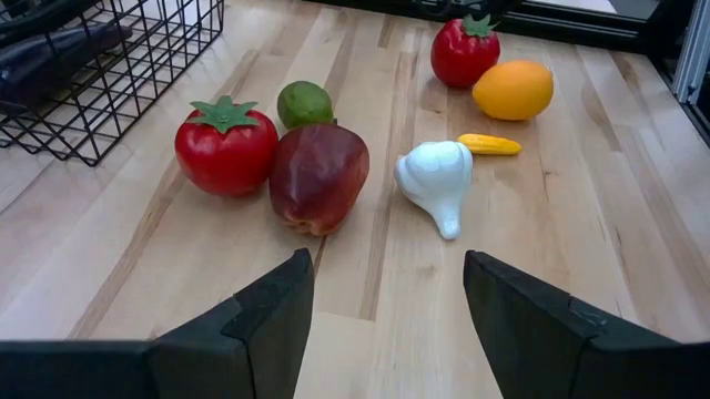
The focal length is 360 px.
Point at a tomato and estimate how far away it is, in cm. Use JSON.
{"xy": [227, 137], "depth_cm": 23.4}
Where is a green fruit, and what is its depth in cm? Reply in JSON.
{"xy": [304, 99], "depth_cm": 29.8}
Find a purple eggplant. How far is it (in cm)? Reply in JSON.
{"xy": [38, 71], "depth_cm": 30.6}
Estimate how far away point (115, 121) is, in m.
0.315
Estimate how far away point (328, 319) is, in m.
0.226
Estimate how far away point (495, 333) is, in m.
0.087
